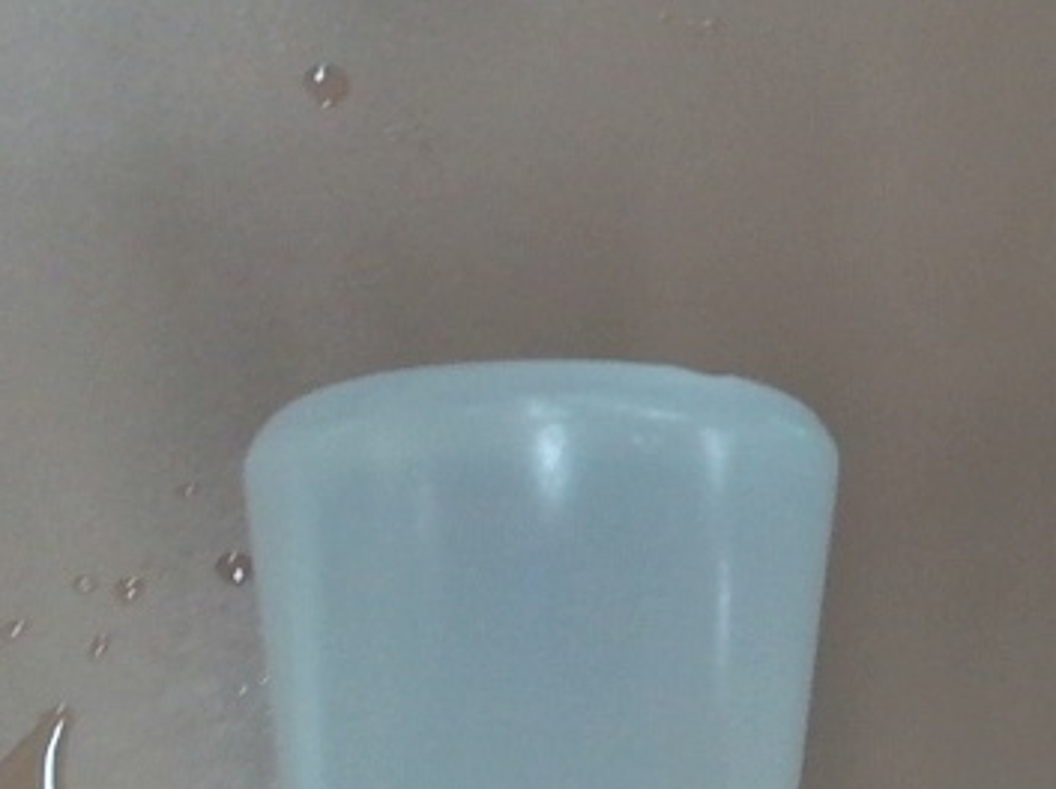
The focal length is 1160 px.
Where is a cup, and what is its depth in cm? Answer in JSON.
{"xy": [536, 575], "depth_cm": 11.9}
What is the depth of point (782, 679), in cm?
12.7
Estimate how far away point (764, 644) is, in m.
0.125
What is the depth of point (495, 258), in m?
0.343
